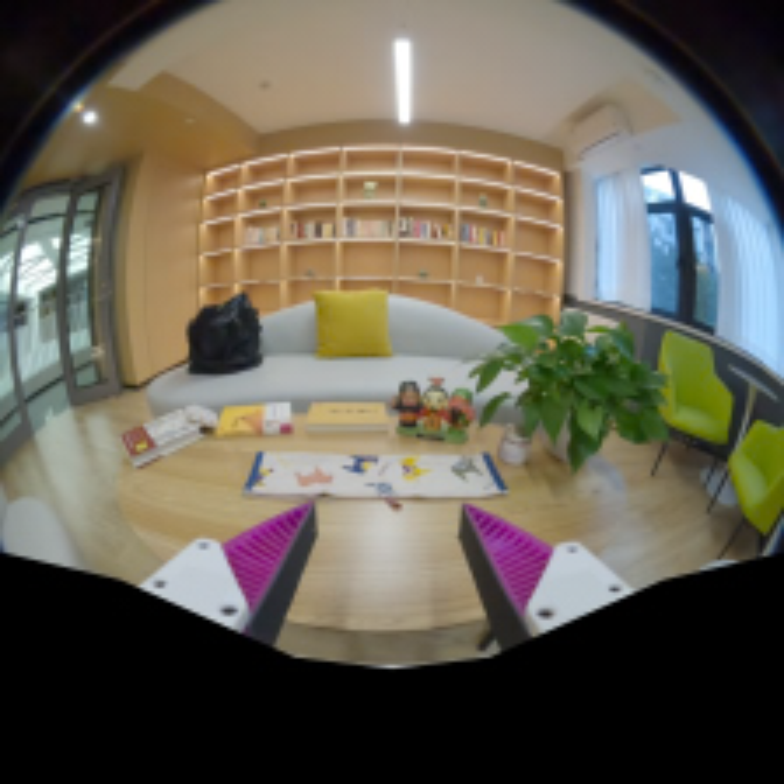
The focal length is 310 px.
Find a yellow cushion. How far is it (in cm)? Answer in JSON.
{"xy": [351, 323], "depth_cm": 156.9}
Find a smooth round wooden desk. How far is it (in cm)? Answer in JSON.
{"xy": [369, 554], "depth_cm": 39.6}
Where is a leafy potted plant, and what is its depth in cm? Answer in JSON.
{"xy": [572, 379], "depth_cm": 49.2}
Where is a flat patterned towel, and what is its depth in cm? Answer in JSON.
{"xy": [369, 474], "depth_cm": 57.8}
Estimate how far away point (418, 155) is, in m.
2.288
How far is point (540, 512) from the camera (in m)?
0.477
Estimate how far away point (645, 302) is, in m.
1.887
